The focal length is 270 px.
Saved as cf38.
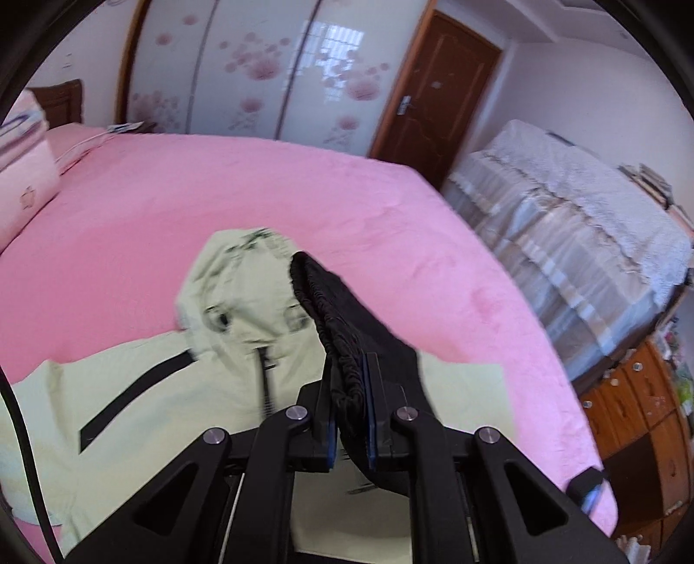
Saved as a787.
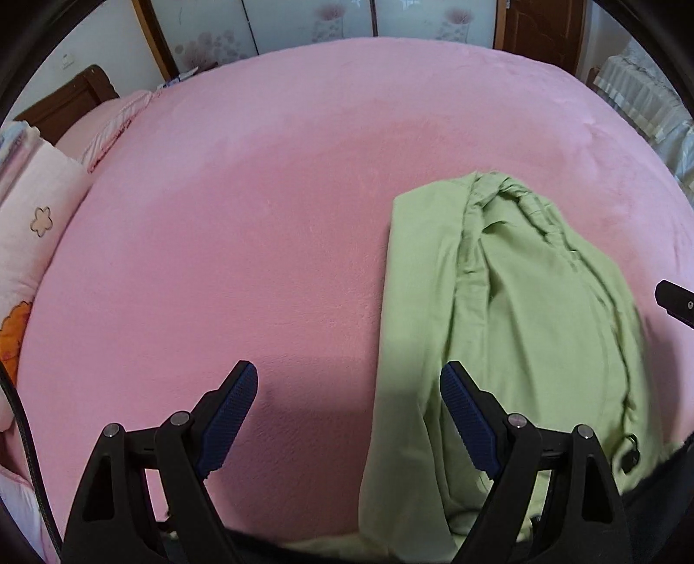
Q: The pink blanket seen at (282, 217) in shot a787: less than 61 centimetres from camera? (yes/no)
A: Yes
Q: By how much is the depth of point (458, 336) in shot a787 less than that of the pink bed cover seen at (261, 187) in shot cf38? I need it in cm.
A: 55.3 centimetres
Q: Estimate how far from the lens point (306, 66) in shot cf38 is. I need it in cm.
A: Approximately 129.5 centimetres
